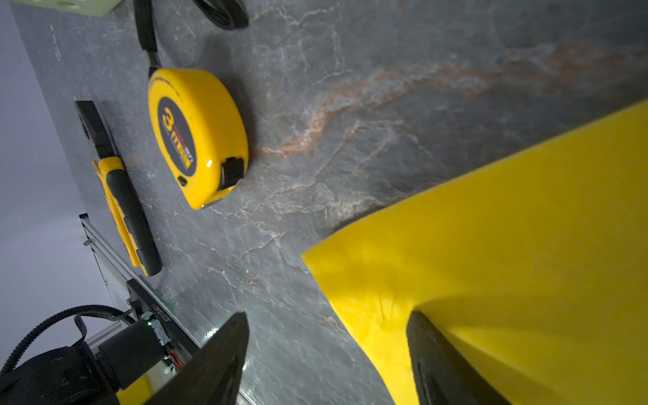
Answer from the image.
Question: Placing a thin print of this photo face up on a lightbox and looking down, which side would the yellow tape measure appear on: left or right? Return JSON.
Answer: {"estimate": "left"}

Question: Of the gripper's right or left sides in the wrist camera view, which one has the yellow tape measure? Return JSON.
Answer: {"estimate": "left"}

